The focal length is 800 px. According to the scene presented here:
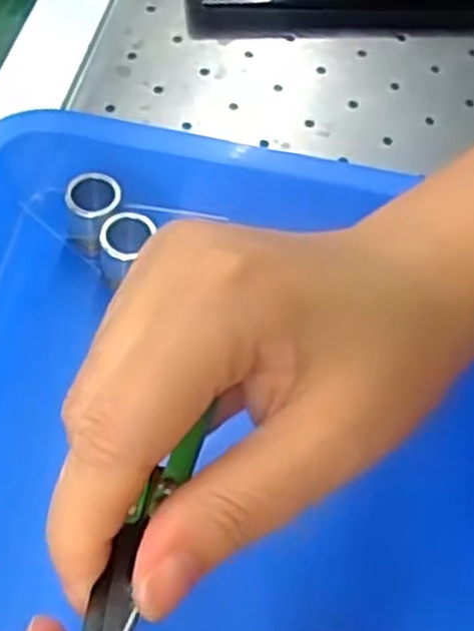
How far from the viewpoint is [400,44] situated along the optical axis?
43.6 cm

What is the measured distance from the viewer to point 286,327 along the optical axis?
0.561 feet

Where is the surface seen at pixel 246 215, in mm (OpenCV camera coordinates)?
(4, -44, 351)

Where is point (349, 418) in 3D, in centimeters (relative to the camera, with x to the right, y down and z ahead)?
(2.4, 2.2, 17.8)

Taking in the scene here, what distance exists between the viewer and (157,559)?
0.161m

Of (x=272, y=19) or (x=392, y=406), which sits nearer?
(x=392, y=406)

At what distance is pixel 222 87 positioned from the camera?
15.89 inches

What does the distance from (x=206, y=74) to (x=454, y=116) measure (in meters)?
0.128

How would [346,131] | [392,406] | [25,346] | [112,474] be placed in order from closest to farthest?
[112,474] < [392,406] < [25,346] < [346,131]

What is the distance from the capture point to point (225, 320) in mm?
166

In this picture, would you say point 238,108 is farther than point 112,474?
Yes

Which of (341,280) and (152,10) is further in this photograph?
(152,10)

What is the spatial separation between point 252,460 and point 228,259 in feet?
0.140

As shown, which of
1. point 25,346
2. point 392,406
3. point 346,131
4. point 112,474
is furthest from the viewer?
point 346,131

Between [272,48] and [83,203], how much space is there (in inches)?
6.39

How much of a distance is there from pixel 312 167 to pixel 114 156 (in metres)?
0.085

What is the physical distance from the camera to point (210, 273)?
0.553 ft

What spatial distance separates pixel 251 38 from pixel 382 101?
0.259 ft

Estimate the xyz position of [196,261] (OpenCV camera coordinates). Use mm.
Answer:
(-9, -12, 172)

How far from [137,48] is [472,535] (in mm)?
279

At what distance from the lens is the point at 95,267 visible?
32.9cm

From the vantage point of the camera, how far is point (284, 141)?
0.389 meters

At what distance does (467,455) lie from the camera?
31.2 centimetres
